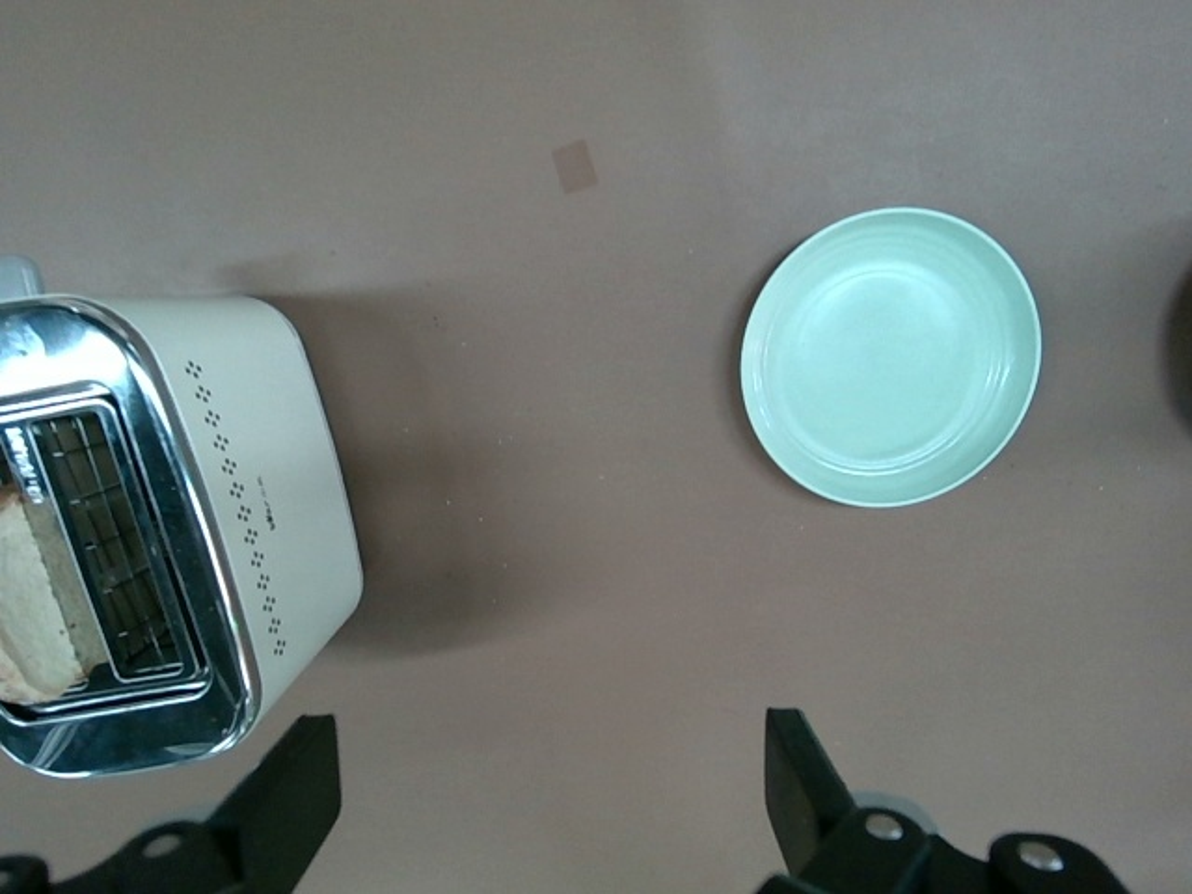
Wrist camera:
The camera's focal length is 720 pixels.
If an object at the centre and the toaster were listed from right to left, would the toaster be listed before or after the centre object?
Options: after | before
after
Ignoring the half of the frame that the toaster is missing from, which half remains to look at, right or left?
Options: right | left
left
